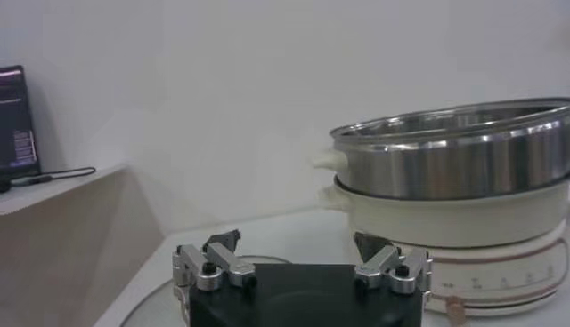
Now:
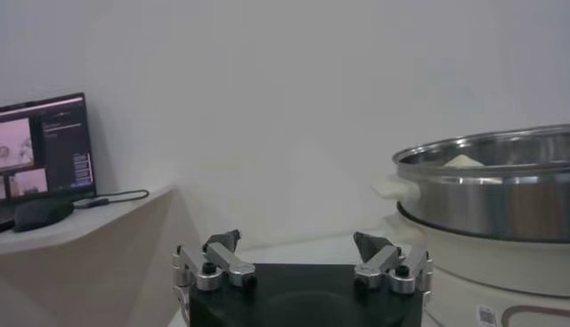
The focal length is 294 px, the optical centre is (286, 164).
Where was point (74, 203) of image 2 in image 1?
[12, 181]
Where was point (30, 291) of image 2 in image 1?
out of view
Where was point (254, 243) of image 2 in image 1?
[206, 221]
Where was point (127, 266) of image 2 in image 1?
[79, 248]
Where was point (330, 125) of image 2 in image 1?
[285, 104]
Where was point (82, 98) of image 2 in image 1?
[20, 71]
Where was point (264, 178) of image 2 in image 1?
[219, 156]
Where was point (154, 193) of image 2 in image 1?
[103, 170]
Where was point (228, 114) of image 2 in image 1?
[182, 91]
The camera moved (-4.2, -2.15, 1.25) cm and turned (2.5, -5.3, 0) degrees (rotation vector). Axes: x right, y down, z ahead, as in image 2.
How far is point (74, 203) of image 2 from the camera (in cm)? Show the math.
Match in image 1: (12, 181)
Lens distortion: small
With the camera's turn undone = (12, 181) rotated by (-2.5, 5.3, 0) degrees = (58, 192)
Shift in x = 58 − 74 = -16 px
Pixels from centre = 58 − 286 = -228 px
Depth = (focal length × move right − pixels from centre × move ahead) ÷ shift = (294 × (-4.2) − (-228) × 1.25) ÷ (-16) = (-1234.8 − (-285)) ÷ (-16) = -949.8 ÷ (-16) = 59.4 cm
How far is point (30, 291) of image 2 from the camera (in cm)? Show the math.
Match in image 1: out of view, so can't triangulate
Depth ≈ 82.3 cm
